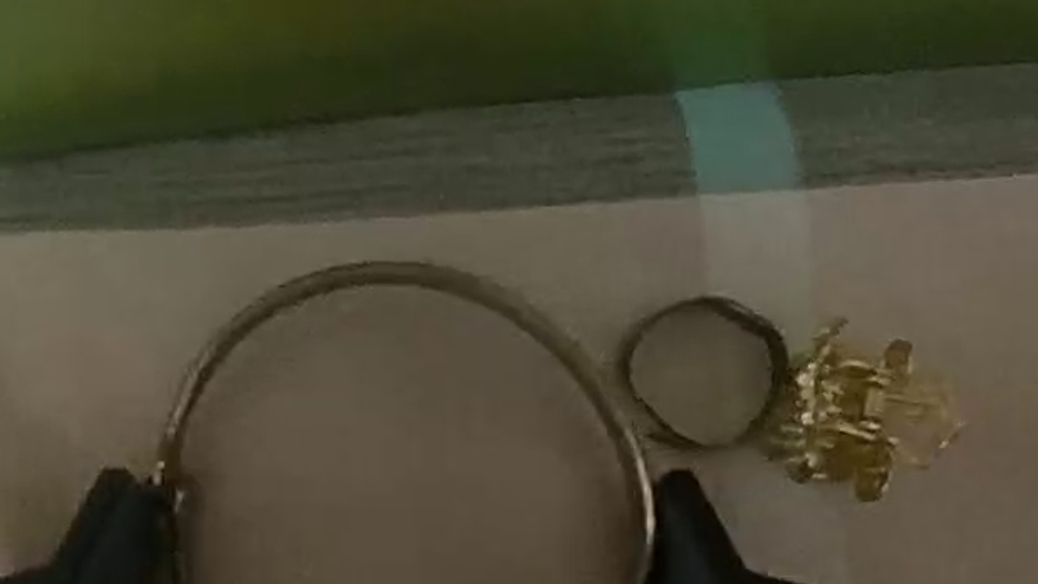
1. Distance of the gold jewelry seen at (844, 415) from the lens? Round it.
~0.12 metres.
